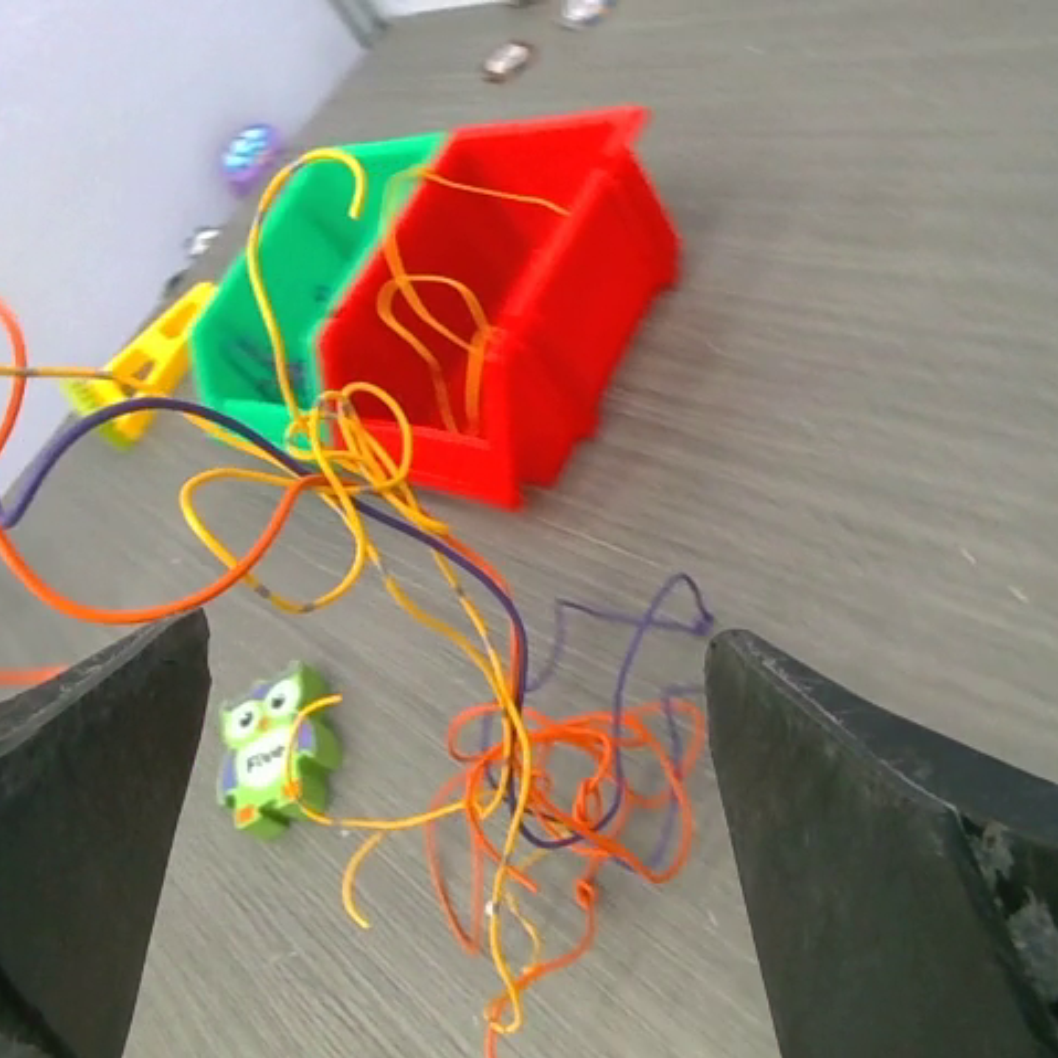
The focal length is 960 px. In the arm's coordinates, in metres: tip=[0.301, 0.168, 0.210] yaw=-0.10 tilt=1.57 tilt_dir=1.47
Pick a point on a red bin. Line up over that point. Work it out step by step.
Red bin: at (566, 274)
Going straight down, the gripper lands at: (805, 954)
Error right in the picture ≈ -0.022 m
Error up in the picture ≈ 0.255 m
Picture right, in the arm's axes = (cos(yaw), sin(yaw)) = (cos(-0.10), sin(-0.10)) = (0.995, -0.100)
Picture up, in the arm's axes = (-sin(yaw), cos(yaw)) = (0.100, 0.995)
Move = error right * picture right + error up * picture up = -0.022 * (0.995, -0.100) + 0.255 * (0.100, 0.995) = (0.004, 0.256) m
Target = tip + move = (0.301, 0.168) + (0.004, 0.256) = (0.305, 0.424) m
Length of the move = sqrt(0.004^2 + 0.256^2) = 0.256 m
Lined up before the move (within 0.02 m)? 0.256 >= 0.02, so no
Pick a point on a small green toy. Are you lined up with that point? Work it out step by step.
Small green toy: at (274, 774)
Going straight down, the gripper lands at: (805, 954)
Error right in the picture ≈ -0.201 m
Error up in the picture ≈ 0.097 m
Picture right, in the arm's axes = (cos(yaw), sin(yaw)) = (cos(-0.10), sin(-0.10)) = (0.995, -0.100)
Picture up, in the arm's axes = (-sin(yaw), cos(yaw)) = (0.100, 0.995)
Move = error right * picture right + error up * picture up = -0.201 * (0.995, -0.100) + 0.097 * (0.100, 0.995) = (-0.190, 0.117) m
Target = tip + move = (0.301, 0.168) + (-0.190, 0.117) = (0.111, 0.285) m
Length of the move = sqrt((-0.190)^2 + 0.117^2) = 0.223 m
Lined up (within 0.02 m)? 0.223 >= 0.02, so no
